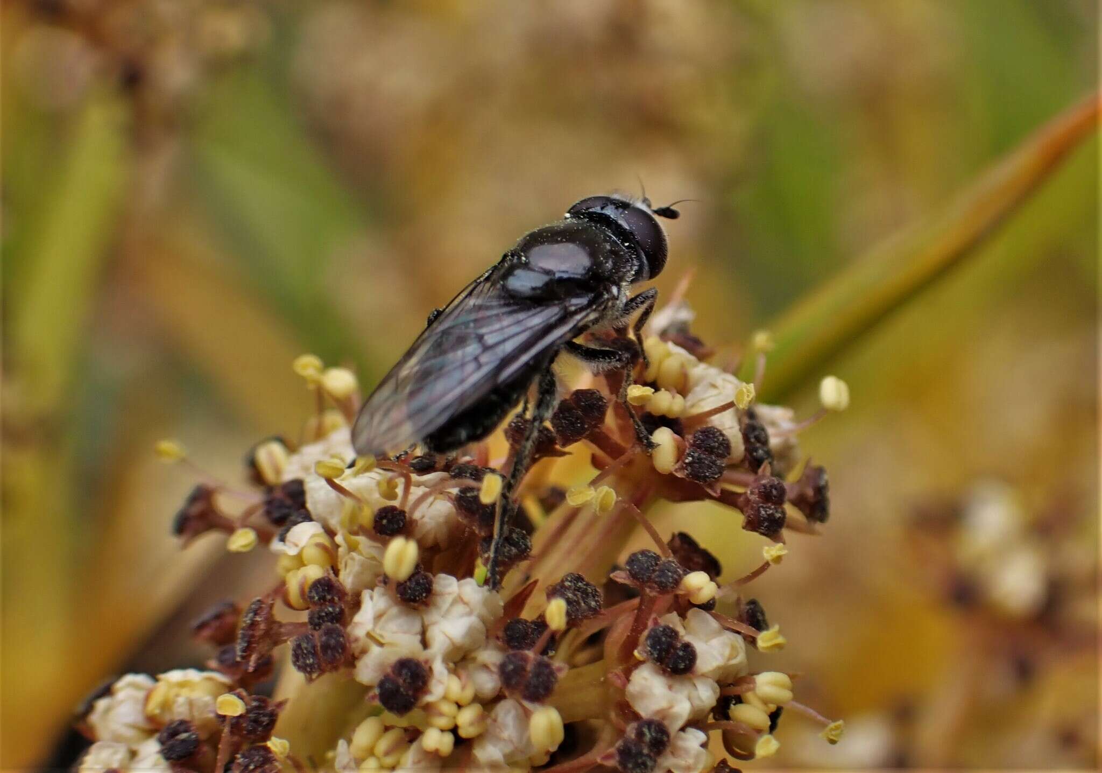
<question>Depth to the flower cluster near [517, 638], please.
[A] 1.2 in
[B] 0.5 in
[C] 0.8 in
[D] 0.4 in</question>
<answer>A</answer>
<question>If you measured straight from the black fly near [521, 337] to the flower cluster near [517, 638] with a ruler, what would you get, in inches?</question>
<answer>0.3 in</answer>
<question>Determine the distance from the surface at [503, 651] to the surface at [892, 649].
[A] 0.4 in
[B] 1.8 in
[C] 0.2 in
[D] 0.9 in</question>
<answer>D</answer>
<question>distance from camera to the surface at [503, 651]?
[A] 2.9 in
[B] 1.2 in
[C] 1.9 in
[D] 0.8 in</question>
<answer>B</answer>
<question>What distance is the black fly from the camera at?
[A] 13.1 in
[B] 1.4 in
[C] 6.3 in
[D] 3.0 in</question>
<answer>B</answer>
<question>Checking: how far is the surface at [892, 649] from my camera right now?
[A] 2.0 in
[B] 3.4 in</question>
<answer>A</answer>
